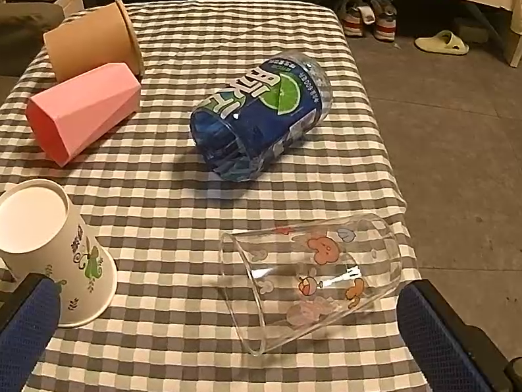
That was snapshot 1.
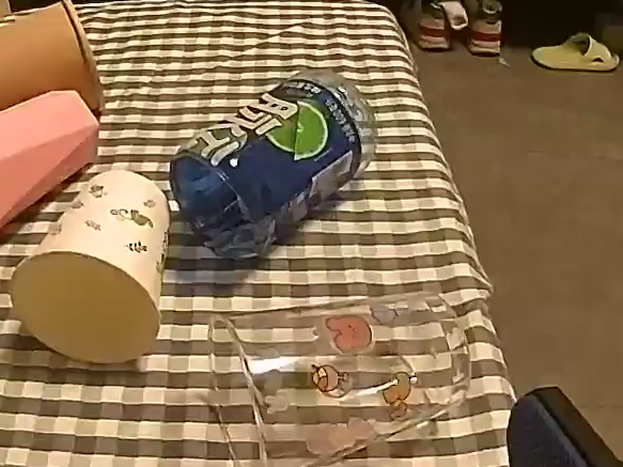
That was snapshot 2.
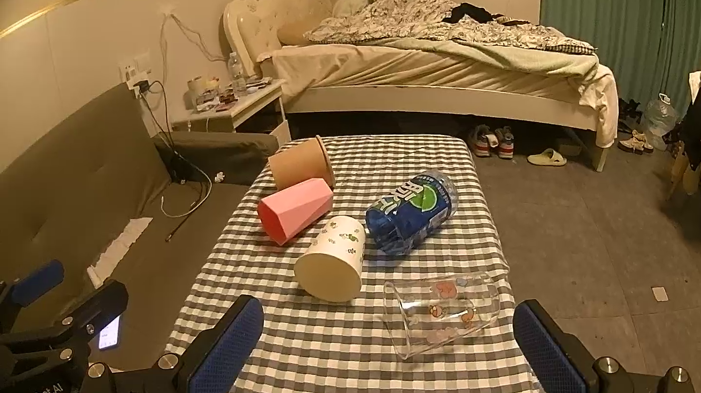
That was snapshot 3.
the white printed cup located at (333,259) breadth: 6.2 centimeters
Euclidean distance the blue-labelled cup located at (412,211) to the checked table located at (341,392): 20.8 centimeters
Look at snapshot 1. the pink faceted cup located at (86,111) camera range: 32.0 centimeters
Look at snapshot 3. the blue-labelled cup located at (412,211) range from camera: 34.1 centimeters
